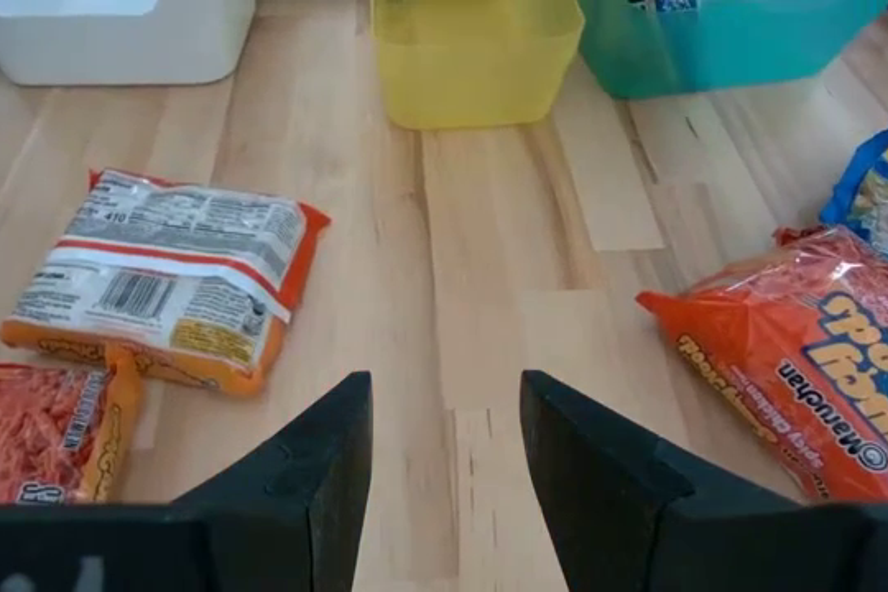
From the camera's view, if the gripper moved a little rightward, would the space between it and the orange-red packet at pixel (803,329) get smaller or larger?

smaller

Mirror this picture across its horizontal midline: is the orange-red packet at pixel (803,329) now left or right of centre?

right

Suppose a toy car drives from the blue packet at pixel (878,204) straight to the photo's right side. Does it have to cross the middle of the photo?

no

